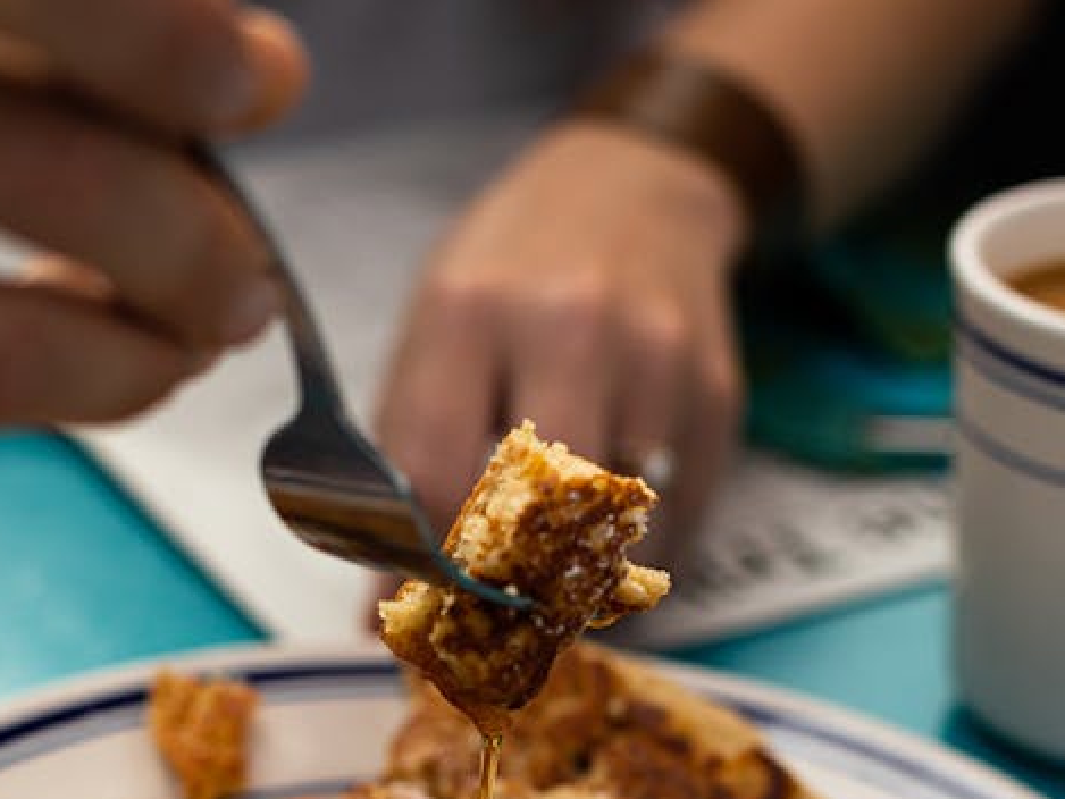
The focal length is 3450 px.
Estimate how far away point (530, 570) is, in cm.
58.1
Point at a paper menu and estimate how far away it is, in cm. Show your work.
Position in the image: (357, 309)
Edge pixels: (85, 432), (936, 575)
Size in the image = sqrt((936 - 85)^2 + (575 - 432)^2) = 863 px
True size ≈ 20.7 cm
Depth = focal length * true size / size in the image = 3450 * 20.7 / 863 = 82.8 cm
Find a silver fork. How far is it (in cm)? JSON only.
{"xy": [321, 425], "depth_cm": 62.9}
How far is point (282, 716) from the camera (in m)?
0.714
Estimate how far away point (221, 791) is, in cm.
69.7
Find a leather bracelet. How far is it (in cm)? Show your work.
Position in the image: (711, 130)
Edge pixels: (616, 64), (804, 200)
Size in the image = sqrt((804 - 616)^2 + (200 - 64)^2) = 232 px
True size ≈ 5.9 cm
Depth = focal length * true size / size in the image = 3450 * 5.9 / 232 = 87.7 cm
